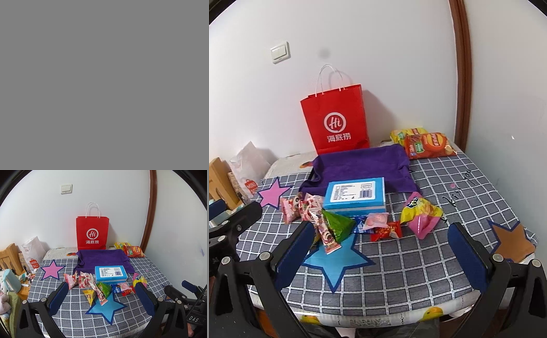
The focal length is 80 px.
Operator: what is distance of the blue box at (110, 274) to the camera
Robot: 37.9 cm
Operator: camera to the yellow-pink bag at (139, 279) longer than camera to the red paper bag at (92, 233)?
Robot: no
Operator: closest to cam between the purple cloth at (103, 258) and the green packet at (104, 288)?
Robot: the green packet
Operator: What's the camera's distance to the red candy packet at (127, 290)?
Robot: 34.4 cm
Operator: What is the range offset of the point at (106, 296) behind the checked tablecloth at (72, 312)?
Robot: 7.3 cm
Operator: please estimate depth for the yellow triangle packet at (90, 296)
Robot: 28.8 cm
